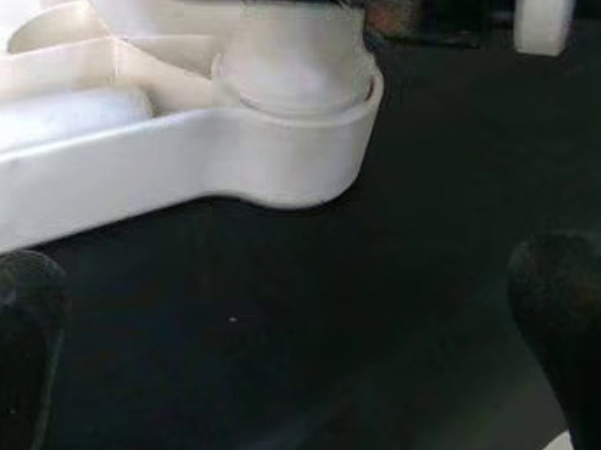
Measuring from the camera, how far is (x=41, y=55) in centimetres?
21.1

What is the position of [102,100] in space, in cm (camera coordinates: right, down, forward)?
(-5.9, -3.7, 21.0)

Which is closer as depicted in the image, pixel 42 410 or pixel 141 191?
pixel 42 410

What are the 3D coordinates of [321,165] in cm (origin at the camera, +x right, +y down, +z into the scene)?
(0.7, -1.9, 23.0)

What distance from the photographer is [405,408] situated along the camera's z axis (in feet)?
0.696

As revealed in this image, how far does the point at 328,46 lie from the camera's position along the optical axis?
201 mm

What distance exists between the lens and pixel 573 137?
298 mm

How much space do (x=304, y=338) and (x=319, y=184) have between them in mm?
53

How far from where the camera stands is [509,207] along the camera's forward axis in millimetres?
261

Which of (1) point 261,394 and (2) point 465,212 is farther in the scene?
(2) point 465,212

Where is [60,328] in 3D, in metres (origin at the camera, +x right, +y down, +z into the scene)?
(-0.032, 0.014, 0.093)

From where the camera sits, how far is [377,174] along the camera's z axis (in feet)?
0.860

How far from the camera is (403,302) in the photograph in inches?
8.82

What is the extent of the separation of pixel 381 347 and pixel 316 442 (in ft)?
0.113

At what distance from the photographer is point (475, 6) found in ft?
0.516

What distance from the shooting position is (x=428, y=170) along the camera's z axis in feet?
0.877

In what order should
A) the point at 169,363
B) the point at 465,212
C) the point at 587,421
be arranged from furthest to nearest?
the point at 465,212 → the point at 169,363 → the point at 587,421

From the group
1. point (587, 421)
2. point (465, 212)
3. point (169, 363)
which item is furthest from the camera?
point (465, 212)

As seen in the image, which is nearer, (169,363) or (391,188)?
(169,363)

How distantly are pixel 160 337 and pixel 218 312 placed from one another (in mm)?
19

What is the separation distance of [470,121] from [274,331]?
135 millimetres

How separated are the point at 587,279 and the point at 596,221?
0.193 m
